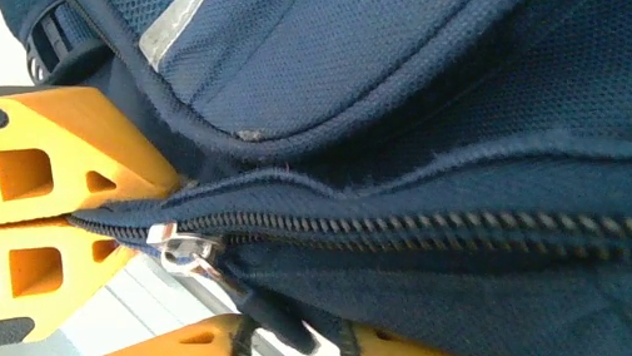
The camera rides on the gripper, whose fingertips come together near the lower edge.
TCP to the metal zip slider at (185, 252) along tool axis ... 1.0 centimeters
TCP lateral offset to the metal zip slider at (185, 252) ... left 2.3 centimeters
